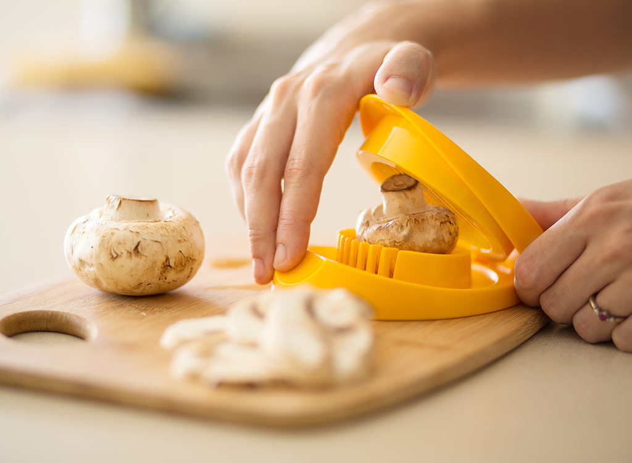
(1) Figure out the length of the pile of mushroom slices located at (278, 339). Use a full sentence.
Solution: End to end, the pile of mushroom slices located at (278, 339) spans about 76 mm.
(2) What's the grasp width for the mushroom in slicer located at (407, 220)? Use a full sentence.
Solution: The mushroom in slicer located at (407, 220) is approximately 45 mm in width.
(3) Guess the length of the whole white mushroom located at (134, 246). Use a full sentence.
Solution: The longest measurement of the whole white mushroom located at (134, 246) is around 63 mm.
(4) Looking at this photo, is the ring with stone located at (603, 312) or the pile of mushroom slices located at (278, 339) farther from where the picture was taken? Use a full sentence.
Solution: As for the ring with stone located at (603, 312) and the pile of mushroom slices located at (278, 339), the farther away is the ring with stone.
